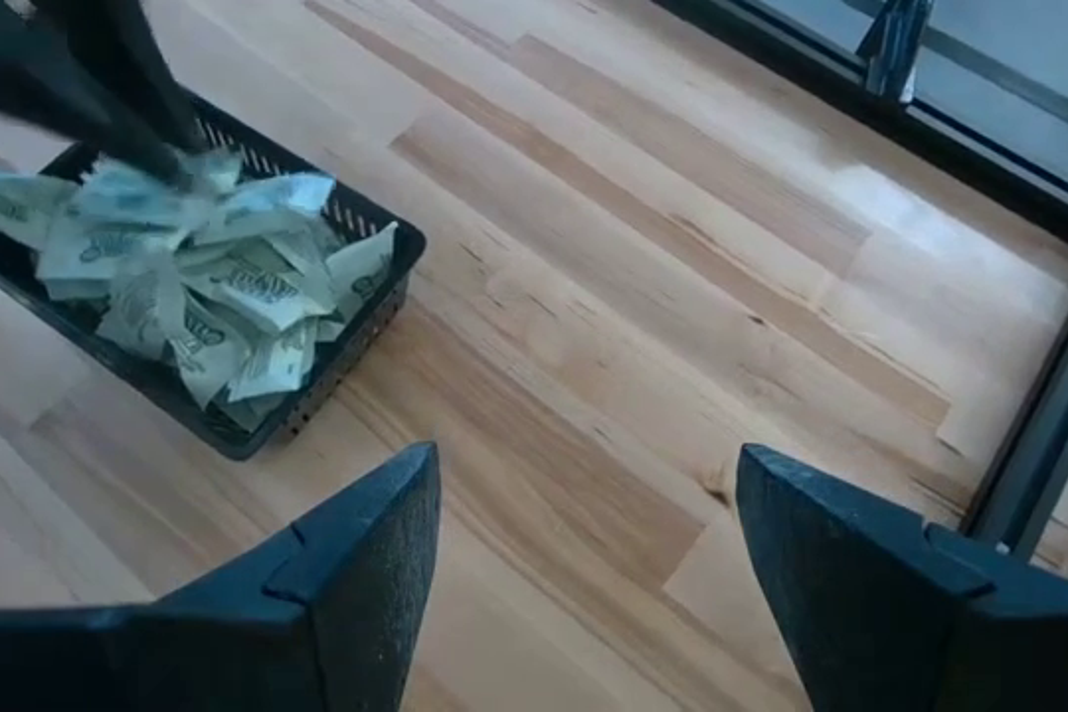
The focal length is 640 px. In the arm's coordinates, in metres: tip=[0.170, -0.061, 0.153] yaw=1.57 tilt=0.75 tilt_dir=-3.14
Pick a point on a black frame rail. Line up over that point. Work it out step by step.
Black frame rail: pixel (863, 80)
Where the gripper would land: (566, 556)
Error right in the picture ~ 0.168 m
Error up in the picture ~ 0.251 m
Picture right, in the arm's axes = (cos(yaw), sin(yaw)) = (cos(1.57), sin(1.57)) = (0.001, 1.000)
Picture up, in the arm's axes = (-sin(yaw), cos(yaw)) = (-1.000, 0.001)
Move = error right * picture right + error up * picture up = 0.168 * (0.001, 1.000) + 0.251 * (-1.000, 0.001) = (-0.251, 0.168) m
Target = tip + move = (0.170, -0.061) + (-0.251, 0.168) = (-0.081, 0.107) m
Distance to move = sqrt((-0.251)**2 + 0.168**2) = 0.302 m
Lined up to begin with (within 0.02 m)? 0.302 >= 0.02, so no
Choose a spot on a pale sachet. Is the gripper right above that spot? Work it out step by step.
Pale sachet: pixel (14, 200)
Where the gripper would land: (566, 556)
Error right in the picture ~ -0.217 m
Error up in the picture ~ 0.127 m
Picture right, in the arm's axes = (cos(yaw), sin(yaw)) = (cos(1.57), sin(1.57)) = (0.001, 1.000)
Picture up, in the arm's axes = (-sin(yaw), cos(yaw)) = (-1.000, 0.001)
Move = error right * picture right + error up * picture up = -0.217 * (0.001, 1.000) + 0.127 * (-1.000, 0.001) = (-0.127, -0.217) m
Target = tip + move = (0.170, -0.061) + (-0.127, -0.217) = (0.043, -0.278) m
Distance to move = sqrt((-0.127)**2 + (-0.217)**2) = 0.251 m
Lined up (within 0.02 m)? 0.251 >= 0.02, so no
